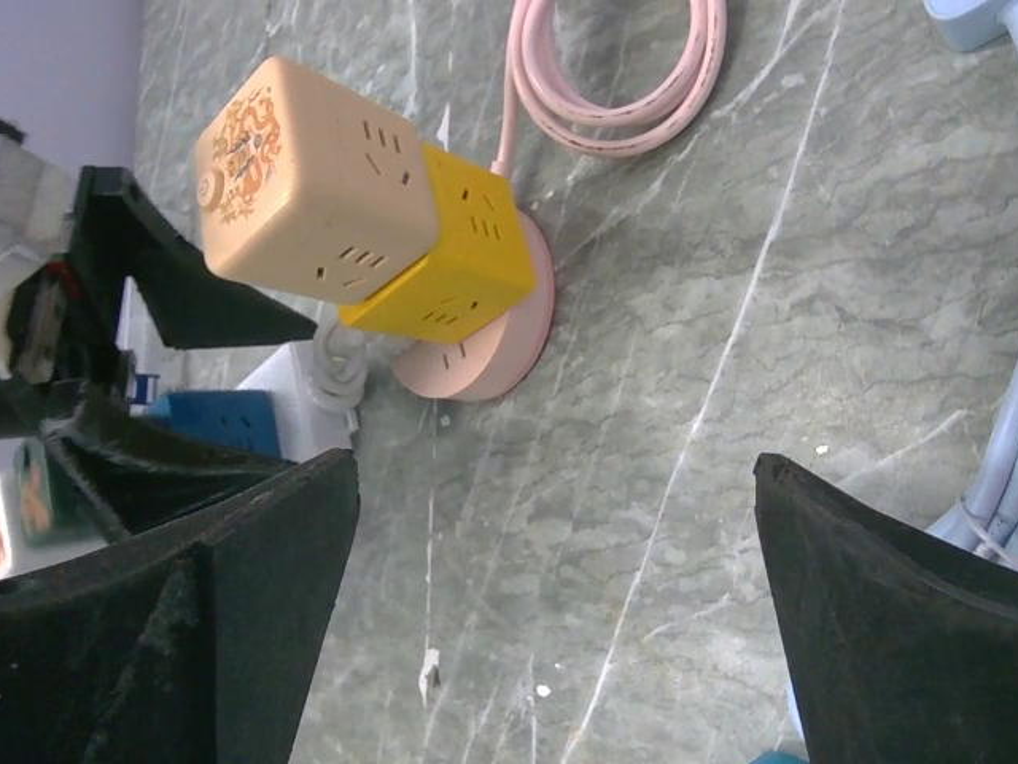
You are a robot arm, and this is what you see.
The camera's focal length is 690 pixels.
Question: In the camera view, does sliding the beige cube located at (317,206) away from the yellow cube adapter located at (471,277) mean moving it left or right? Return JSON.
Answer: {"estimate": "left"}

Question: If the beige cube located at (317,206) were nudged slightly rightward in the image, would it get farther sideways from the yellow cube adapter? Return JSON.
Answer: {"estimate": "no"}

